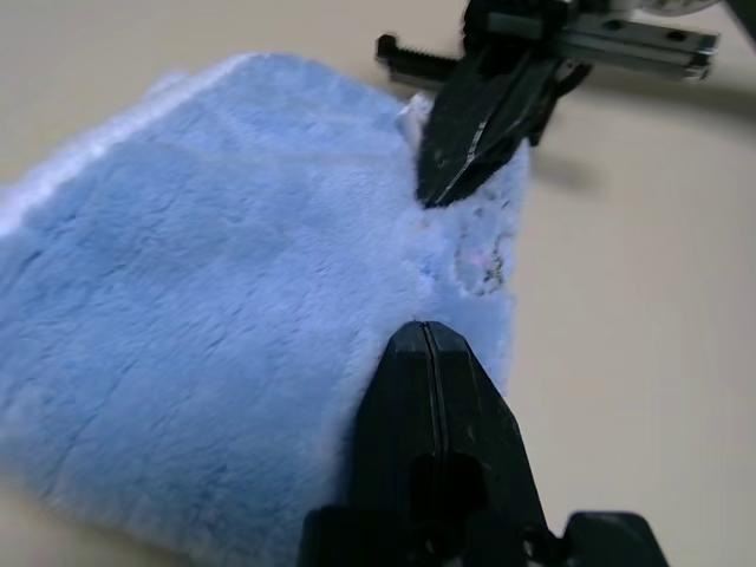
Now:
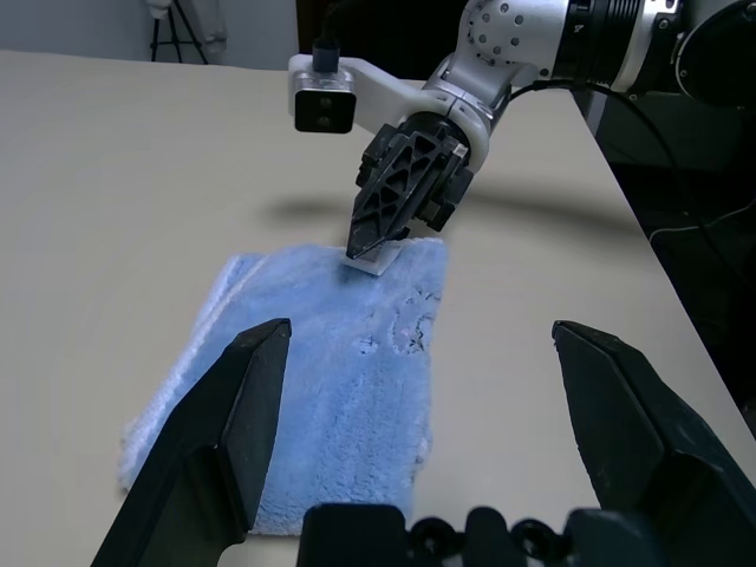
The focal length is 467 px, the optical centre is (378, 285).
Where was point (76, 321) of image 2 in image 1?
out of view
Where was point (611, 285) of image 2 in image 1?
out of view
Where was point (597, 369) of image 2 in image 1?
on the gripper
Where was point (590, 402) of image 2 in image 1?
on the gripper
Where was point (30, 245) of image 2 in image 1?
out of view
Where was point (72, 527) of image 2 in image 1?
out of view
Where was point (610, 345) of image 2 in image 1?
on the gripper
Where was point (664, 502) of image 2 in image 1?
on the gripper
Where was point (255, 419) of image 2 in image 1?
on the gripper
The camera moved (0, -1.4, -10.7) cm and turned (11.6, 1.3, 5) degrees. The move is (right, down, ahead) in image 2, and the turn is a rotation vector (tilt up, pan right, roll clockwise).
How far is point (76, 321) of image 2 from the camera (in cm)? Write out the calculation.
In image 1: out of view, so can't triangulate
Depth by eye ≈ 26.5 cm
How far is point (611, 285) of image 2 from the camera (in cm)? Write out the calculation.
In image 1: out of view, so can't triangulate
Depth by eye ≈ 31.2 cm
